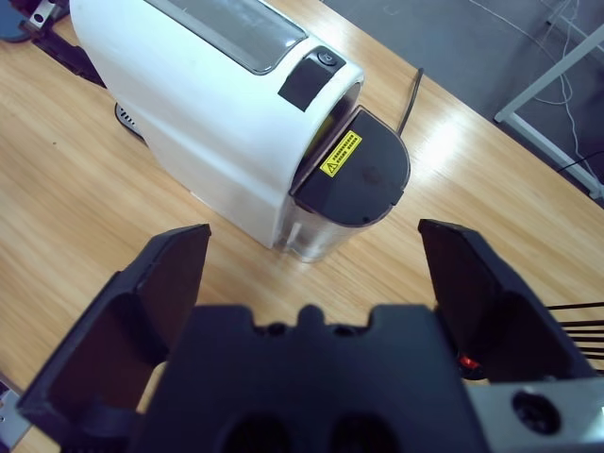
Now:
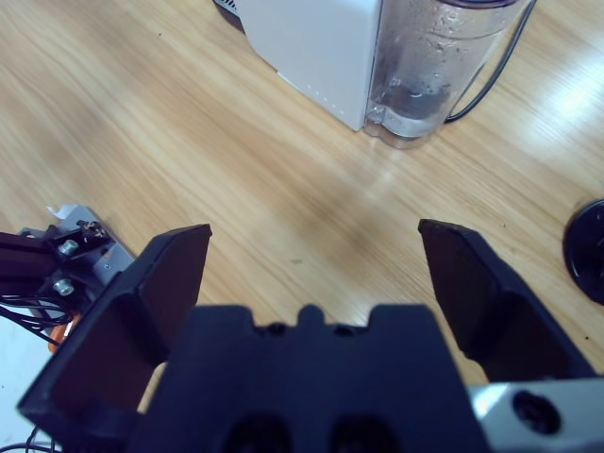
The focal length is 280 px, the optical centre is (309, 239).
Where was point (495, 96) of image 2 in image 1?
hidden
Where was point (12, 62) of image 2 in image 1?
out of view
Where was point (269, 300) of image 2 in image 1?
hidden
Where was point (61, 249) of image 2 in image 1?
out of view
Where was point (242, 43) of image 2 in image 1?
[151, 161]
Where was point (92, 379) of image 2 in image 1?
on the gripper
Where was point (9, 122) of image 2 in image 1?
out of view
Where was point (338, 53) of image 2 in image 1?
[251, 210]
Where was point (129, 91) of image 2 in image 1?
[17, 206]
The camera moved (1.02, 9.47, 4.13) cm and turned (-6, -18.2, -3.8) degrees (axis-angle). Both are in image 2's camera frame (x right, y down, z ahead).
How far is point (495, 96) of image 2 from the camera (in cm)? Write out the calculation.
Same point in image 1: hidden, so can't triangulate
Depth by eye ~ 30.7 cm
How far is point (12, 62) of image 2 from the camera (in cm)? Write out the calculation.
Same point in image 1: out of view, so can't triangulate
Depth by eye ~ 38.8 cm
